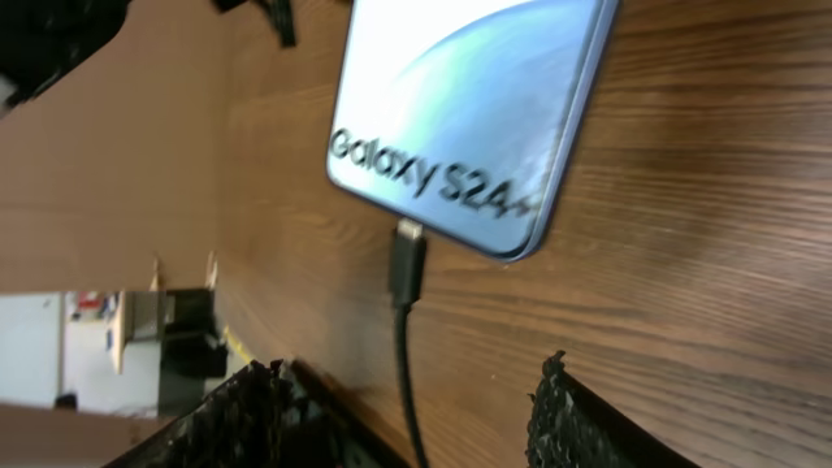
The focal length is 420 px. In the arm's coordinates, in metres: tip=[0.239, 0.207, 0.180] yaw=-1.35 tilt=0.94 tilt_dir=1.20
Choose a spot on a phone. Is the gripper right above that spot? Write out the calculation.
Phone: pixel (469, 72)
Where the gripper would land: (686, 309)
Offset right in the picture ≈ 0.008 m (measured parallel to the ground, though from here the point appears left of the landing spot)
Offset up in the picture ≈ 0.072 m
Picture right, in the arm's axes = (cos(yaw), sin(yaw)) = (cos(-1.35), sin(-1.35)) = (0.219, -0.976)
Picture up, in the arm's axes = (-sin(yaw), cos(yaw)) = (0.976, 0.219)
Move = offset right × picture right + offset up × picture up = 0.008 × (0.219, -0.976) + 0.072 × (0.976, 0.219) = (0.072, 0.008) m
Goal = tip + move = (0.239, 0.207) + (0.072, 0.008) = (0.311, 0.215) m
Distance to move = √(0.072² + 0.008²) = 0.072 m
Lined up (within 0.02 m)? 0.072 ≥ 0.02, so no
